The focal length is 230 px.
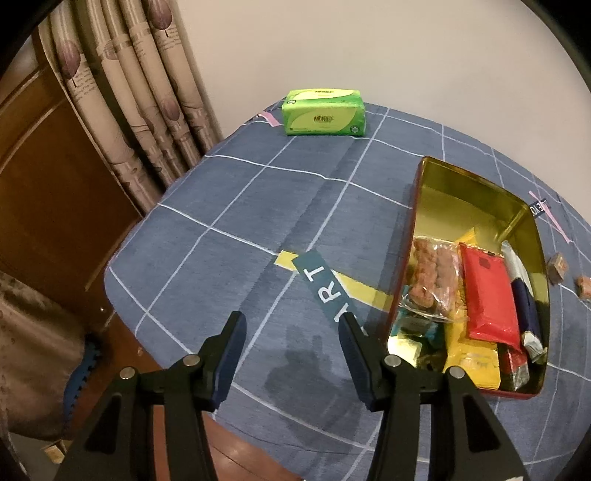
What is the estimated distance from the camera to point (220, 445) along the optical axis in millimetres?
490

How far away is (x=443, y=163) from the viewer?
0.211 meters

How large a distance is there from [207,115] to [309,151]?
610 mm

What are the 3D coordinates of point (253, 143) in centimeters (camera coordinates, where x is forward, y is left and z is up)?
(35.3, 6.5, 19.2)

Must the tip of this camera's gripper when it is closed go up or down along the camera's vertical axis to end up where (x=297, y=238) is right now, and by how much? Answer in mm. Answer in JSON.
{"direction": "up", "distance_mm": 52}

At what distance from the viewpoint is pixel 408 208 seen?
0.783ft

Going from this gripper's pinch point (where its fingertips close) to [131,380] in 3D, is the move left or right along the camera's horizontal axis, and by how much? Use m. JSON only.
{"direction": "left", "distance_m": 0.056}

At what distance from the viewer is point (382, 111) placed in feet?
1.255

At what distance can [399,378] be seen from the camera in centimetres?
6.3

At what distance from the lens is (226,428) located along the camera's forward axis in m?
0.146

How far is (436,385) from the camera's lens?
0.060m

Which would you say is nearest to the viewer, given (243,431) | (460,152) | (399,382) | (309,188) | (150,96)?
(399,382)

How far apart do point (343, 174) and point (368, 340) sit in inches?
9.44

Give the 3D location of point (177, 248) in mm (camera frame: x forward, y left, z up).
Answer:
(251, 139, 9)

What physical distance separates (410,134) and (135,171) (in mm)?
733

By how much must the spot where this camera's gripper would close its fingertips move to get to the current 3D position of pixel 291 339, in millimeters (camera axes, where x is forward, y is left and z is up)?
(49, 0, -34)

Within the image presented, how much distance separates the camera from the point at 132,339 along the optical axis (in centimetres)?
69.9

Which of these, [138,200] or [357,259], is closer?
[357,259]

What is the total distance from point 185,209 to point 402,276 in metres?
0.273

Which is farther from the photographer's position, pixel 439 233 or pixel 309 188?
pixel 309 188

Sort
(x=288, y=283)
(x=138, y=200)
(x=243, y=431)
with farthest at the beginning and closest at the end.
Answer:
1. (x=138, y=200)
2. (x=288, y=283)
3. (x=243, y=431)

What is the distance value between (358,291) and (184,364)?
0.161 metres

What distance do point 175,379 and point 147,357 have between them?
0.847m

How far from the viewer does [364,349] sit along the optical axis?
0.082 metres

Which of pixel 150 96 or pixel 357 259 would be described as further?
pixel 150 96

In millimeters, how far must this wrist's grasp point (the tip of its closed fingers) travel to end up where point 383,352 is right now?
63

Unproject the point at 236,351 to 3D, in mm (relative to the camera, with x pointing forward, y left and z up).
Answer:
(93, 25, -42)
